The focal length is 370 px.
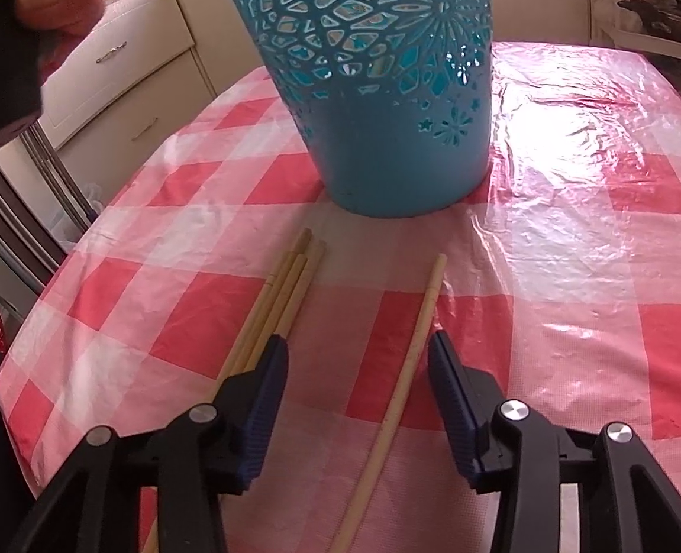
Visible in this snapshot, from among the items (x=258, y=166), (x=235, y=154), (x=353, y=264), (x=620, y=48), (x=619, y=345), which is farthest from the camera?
(x=620, y=48)

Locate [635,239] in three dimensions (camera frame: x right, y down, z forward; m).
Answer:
(0.136, -0.015, 0.127)

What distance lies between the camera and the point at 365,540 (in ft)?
0.300

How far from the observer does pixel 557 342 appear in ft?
0.376

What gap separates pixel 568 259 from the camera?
0.442ft

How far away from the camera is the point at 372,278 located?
0.161m

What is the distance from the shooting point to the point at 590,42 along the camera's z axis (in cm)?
70.9

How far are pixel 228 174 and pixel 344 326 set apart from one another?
0.174 m

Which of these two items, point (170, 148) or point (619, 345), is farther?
point (170, 148)

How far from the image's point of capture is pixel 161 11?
1.004 meters

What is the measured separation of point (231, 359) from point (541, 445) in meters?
0.124

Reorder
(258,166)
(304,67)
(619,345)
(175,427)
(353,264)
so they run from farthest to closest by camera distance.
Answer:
(258,166)
(353,264)
(304,67)
(619,345)
(175,427)

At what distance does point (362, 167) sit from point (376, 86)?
1.74 inches

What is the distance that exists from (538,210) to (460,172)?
0.143 ft

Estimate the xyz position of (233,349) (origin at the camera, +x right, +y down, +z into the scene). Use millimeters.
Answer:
(-47, 32, 153)

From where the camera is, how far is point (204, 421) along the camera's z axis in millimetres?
76

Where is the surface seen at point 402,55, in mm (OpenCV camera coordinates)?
(21, -79, 112)

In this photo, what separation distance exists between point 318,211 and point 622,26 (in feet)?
2.901

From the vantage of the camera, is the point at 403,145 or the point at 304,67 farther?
the point at 403,145

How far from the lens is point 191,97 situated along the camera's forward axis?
1.319 meters

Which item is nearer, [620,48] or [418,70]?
[418,70]

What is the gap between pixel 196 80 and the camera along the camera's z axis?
1.305 metres

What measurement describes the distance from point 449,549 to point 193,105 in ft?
5.352
